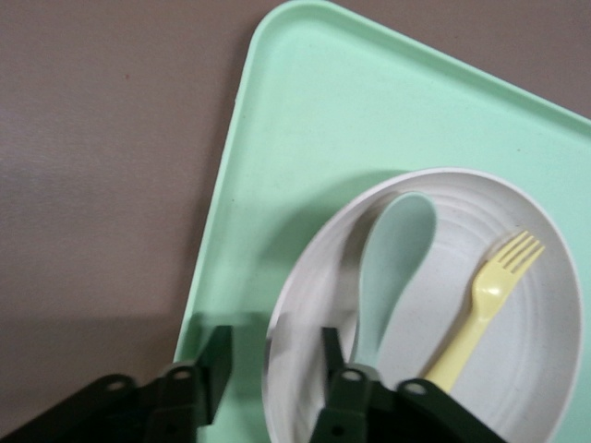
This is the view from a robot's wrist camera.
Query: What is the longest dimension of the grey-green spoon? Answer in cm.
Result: 7.9 cm
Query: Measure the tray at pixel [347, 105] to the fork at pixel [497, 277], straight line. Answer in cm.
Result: 13.5 cm
